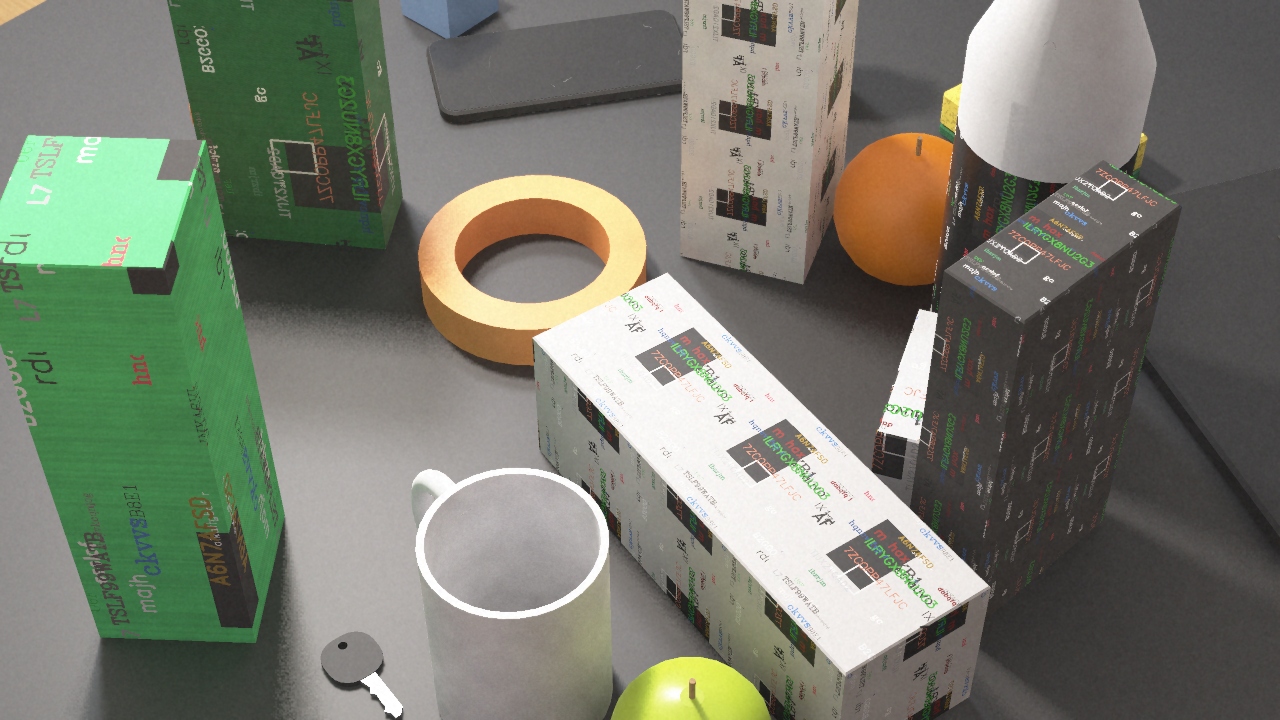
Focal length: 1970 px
The image puts the phone at (556, 66) at a depth of 108.6 cm.
Taking depth into account, the phone at (556, 66) and the box at (1039, 375) are 44.1 cm apart.
Between the surface at (280, 426) and the box at (1039, 375), the more distant from the lens is the surface at (280, 426).
The estimated depth of the key at (359, 667) from the camera is 81.3 cm.
Seen from the camera, the surface at (778, 303) lies at a depth of 96.6 cm.
Between the surface at (906, 600) and the key at (359, 667), the distance is 23.0 cm.
